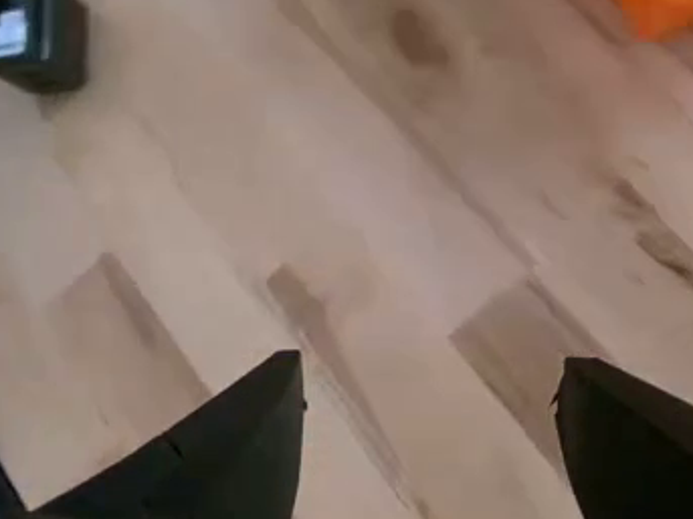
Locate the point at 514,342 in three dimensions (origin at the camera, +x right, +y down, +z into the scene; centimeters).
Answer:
(6.1, 3.0, 23.7)

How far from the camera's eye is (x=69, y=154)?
29.7 centimetres

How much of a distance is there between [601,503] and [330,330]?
0.562 ft

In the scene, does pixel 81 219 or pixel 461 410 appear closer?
pixel 461 410

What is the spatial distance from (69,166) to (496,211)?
18.6 centimetres

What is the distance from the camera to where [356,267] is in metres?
0.254

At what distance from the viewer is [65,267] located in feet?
0.943

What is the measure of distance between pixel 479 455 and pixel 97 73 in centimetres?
23.0

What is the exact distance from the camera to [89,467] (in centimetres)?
27.0

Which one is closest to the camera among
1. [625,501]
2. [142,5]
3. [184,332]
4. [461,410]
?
[625,501]

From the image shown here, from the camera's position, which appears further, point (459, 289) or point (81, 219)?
point (81, 219)

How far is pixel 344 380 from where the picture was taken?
0.249 meters

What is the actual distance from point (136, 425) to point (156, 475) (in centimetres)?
21.7

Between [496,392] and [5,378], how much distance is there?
0.678 ft

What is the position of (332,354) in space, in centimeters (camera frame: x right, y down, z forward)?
(-0.5, 3.6, 25.2)

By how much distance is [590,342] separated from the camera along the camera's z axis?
0.231m

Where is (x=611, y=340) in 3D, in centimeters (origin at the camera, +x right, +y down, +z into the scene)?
(9.4, 2.9, 22.9)

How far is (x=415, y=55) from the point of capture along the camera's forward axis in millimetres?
262

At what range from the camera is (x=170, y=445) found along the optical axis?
73mm

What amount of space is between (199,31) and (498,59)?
13.0cm

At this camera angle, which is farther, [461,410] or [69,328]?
[69,328]

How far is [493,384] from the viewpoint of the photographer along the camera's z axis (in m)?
0.237

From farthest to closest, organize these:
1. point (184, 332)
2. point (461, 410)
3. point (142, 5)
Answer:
1. point (142, 5)
2. point (184, 332)
3. point (461, 410)
